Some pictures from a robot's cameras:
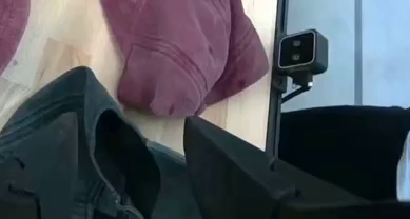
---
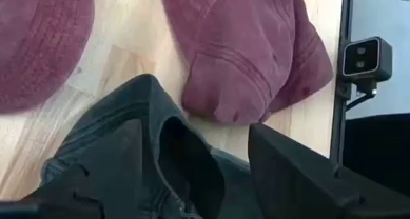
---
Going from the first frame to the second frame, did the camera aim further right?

no

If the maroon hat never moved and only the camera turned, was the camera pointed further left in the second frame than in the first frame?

yes

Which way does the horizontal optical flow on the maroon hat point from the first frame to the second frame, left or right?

right

